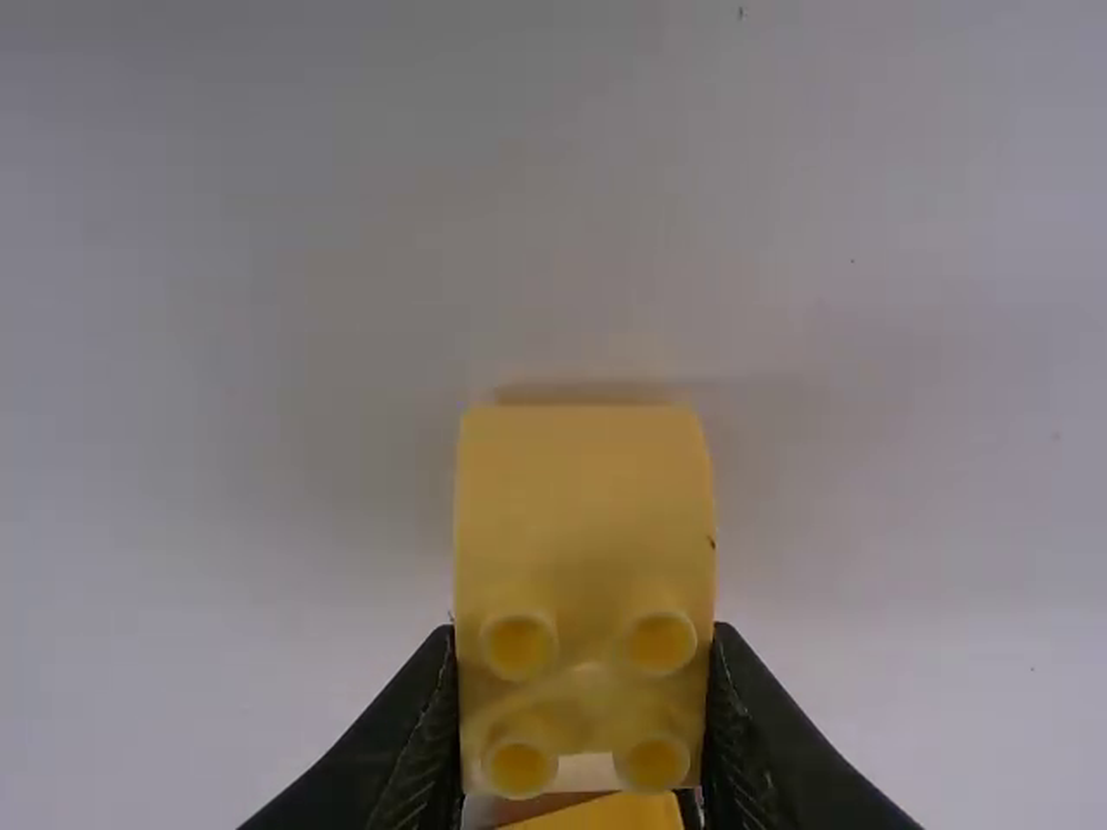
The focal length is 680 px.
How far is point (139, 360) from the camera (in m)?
0.092
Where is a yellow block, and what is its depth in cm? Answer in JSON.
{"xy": [585, 509], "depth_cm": 8.2}
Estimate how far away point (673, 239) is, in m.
0.089
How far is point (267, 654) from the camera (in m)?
0.126
